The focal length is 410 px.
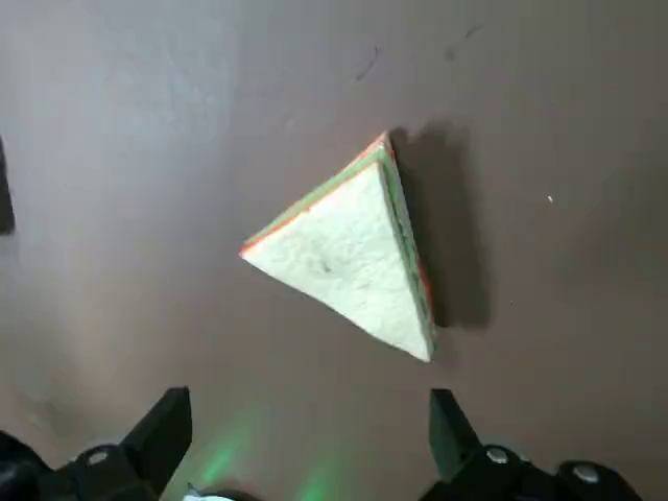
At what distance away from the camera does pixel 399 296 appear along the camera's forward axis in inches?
9.89

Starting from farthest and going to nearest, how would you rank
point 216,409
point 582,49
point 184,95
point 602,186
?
point 216,409 → point 184,95 → point 602,186 → point 582,49

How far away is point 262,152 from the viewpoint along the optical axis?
0.284 m

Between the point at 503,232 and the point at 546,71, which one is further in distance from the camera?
the point at 503,232

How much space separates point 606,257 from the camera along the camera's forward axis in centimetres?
24.1

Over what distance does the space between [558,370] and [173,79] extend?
1.120 ft

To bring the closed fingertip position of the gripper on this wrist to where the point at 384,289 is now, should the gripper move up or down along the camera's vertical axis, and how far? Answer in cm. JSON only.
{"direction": "up", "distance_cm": 3.1}

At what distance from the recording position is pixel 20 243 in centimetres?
43.3

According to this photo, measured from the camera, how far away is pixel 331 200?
9.09 inches

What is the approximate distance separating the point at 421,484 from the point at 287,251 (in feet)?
0.996

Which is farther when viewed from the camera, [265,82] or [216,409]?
[216,409]

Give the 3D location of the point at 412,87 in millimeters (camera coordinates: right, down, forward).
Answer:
(44, -95, 231)

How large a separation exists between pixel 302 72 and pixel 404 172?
0.089 metres

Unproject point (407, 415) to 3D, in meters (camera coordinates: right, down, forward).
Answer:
(0.065, 0.148, 0.364)

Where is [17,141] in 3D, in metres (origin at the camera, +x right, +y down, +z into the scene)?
(-0.286, -0.100, 0.360)

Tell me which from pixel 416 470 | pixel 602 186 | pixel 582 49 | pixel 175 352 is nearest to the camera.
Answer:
pixel 582 49

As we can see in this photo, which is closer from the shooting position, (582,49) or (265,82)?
(582,49)

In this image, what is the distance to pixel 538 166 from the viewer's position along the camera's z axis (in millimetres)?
229

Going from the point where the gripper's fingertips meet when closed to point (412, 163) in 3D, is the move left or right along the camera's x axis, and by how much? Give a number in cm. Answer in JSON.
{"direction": "right", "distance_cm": 5.7}

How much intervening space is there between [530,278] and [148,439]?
0.238 meters

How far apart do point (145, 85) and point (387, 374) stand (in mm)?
295

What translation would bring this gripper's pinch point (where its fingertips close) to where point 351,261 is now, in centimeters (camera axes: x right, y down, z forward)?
(1.8, -4.9, 9.1)

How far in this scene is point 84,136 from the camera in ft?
1.085

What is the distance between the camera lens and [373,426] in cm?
38.7

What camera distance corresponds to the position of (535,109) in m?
0.216

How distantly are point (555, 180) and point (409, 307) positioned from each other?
112 mm

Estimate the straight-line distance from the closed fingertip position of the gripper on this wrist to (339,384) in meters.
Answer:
0.228
